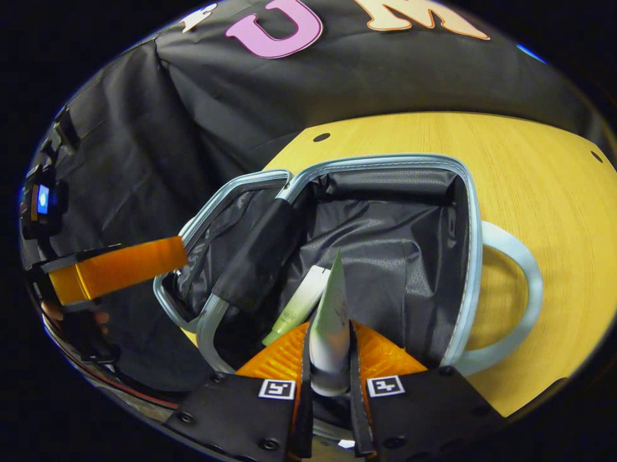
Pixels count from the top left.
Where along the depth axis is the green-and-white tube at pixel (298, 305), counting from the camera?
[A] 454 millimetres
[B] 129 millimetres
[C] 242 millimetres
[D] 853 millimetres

C

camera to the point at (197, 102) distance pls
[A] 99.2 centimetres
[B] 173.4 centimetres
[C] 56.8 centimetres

C

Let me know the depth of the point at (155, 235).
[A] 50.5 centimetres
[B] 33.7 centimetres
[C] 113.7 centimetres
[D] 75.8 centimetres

D

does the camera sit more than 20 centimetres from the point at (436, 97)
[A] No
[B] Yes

B

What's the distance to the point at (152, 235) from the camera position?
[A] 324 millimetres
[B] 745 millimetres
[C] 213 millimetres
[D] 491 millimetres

B

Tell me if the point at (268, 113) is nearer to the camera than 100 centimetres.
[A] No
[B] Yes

B

